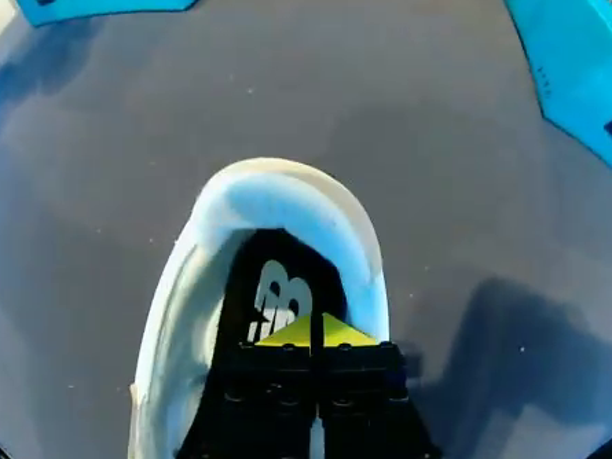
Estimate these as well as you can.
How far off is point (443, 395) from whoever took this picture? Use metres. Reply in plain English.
From where the picture was taken, point (443, 395) is about 0.163 m away.
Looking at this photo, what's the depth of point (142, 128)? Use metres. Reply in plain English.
Looking through the camera, point (142, 128) is about 0.189 m away.
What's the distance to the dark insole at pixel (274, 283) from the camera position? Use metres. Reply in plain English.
From the viewpoint of this photo, the dark insole at pixel (274, 283) is 0.128 m away.
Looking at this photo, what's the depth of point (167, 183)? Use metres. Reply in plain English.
The picture puts point (167, 183) at a depth of 0.182 m.
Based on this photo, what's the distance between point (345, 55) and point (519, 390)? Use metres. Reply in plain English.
Point (345, 55) and point (519, 390) sit about 0.325 m from each other.
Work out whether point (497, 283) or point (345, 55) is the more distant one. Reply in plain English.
Comparing how far point (497, 283) and point (345, 55) are from the camera, the farther is point (345, 55).
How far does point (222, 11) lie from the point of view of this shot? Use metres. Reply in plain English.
The distance between the lens and point (222, 11) is 0.223 m.
